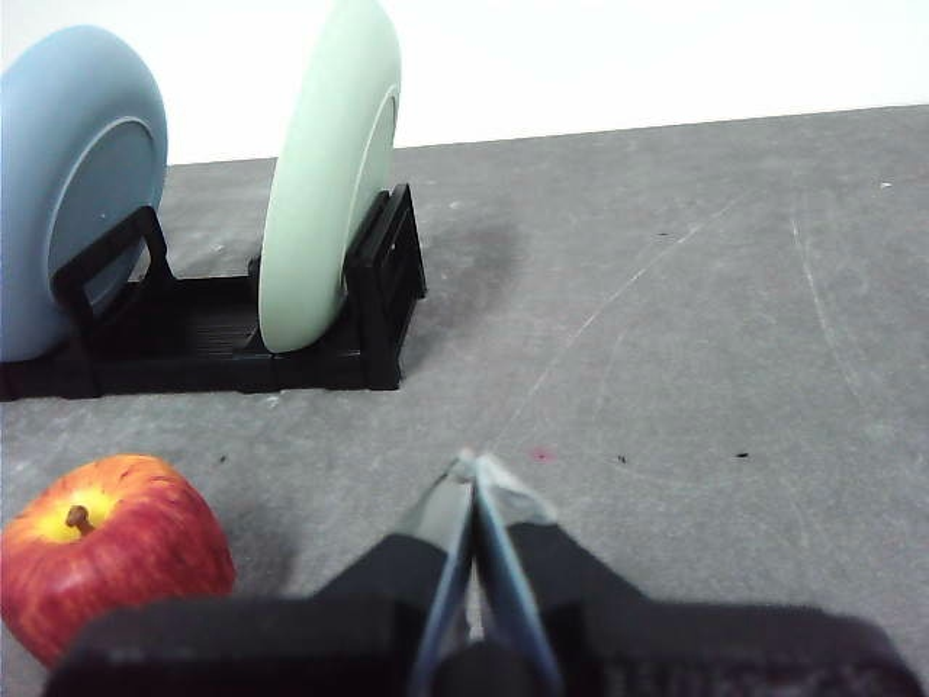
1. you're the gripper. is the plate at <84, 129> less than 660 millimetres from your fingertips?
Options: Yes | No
Yes
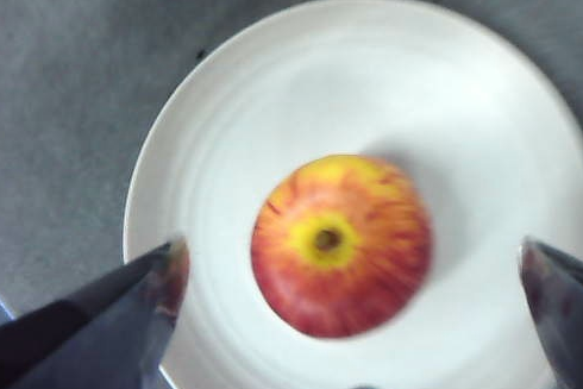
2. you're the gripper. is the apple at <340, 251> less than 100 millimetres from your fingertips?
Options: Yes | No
Yes
